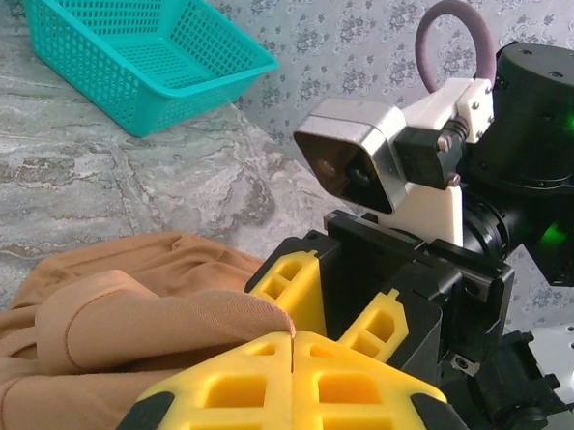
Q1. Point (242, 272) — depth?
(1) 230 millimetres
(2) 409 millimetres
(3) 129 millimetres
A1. (2) 409 millimetres

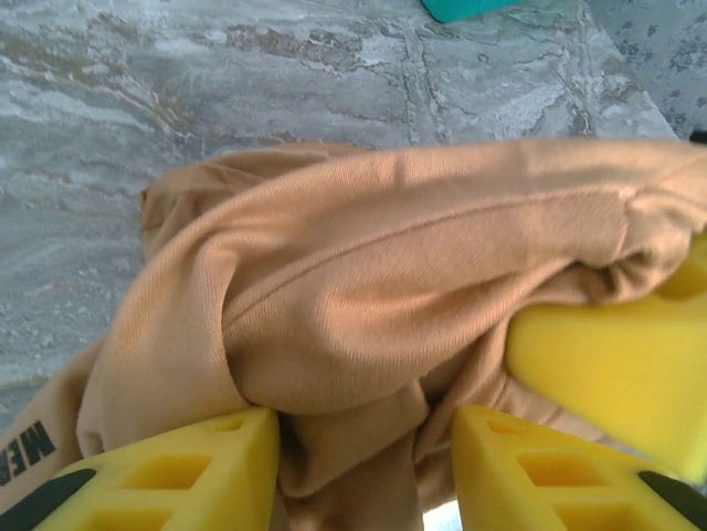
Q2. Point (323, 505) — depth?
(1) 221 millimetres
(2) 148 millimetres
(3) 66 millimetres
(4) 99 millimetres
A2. (4) 99 millimetres

